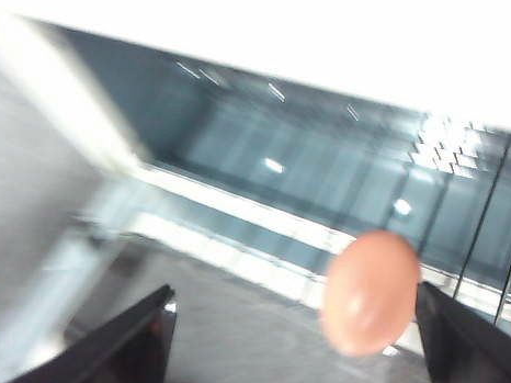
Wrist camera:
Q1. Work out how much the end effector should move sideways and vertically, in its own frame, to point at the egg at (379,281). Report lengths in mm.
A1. 43mm to the right and 68mm down

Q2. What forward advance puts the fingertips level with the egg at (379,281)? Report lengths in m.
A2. 0.114m

